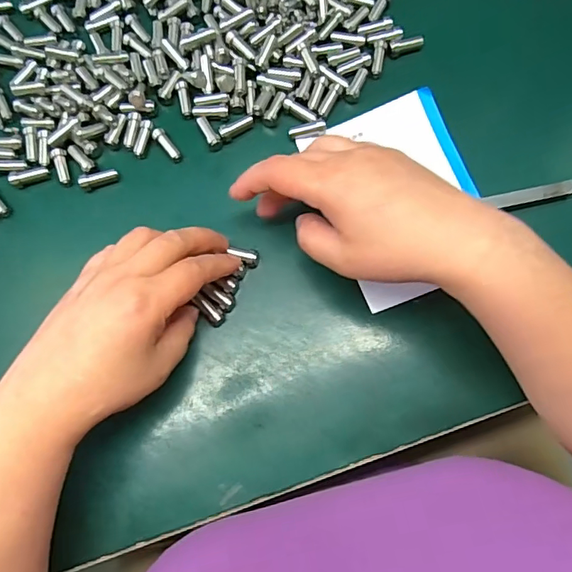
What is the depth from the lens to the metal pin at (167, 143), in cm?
35.4
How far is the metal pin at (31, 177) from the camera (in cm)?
34.9
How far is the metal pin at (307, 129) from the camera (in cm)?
35.3
